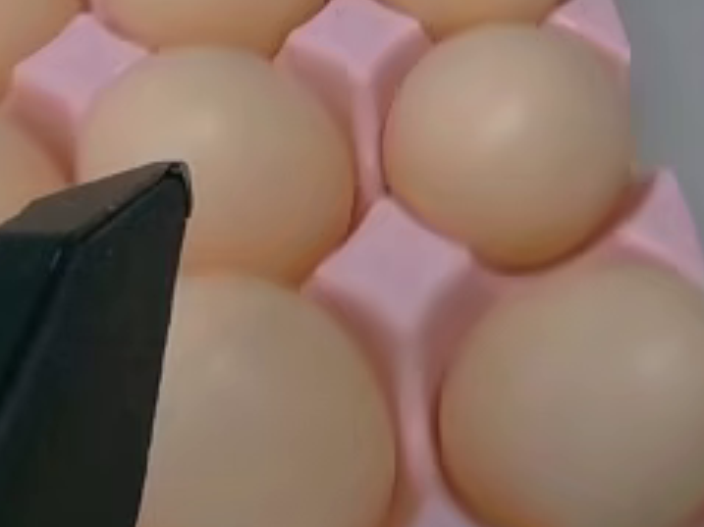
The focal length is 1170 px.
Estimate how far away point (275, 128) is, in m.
0.175
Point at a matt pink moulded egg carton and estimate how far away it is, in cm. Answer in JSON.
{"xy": [357, 54], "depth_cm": 19.9}
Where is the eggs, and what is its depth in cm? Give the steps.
Location: (511, 136)
Edge pixels: (413, 70), (619, 207)
Span in the image = sqrt((619 - 413)^2 + (207 - 70)^2) = 247 px
Physical span ≈ 3.9 cm
Depth = focal length * physical span / span in the image = 1170 * 3.9 / 247 = 18.5 cm
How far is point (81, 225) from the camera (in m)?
0.081
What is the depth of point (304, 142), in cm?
17.7
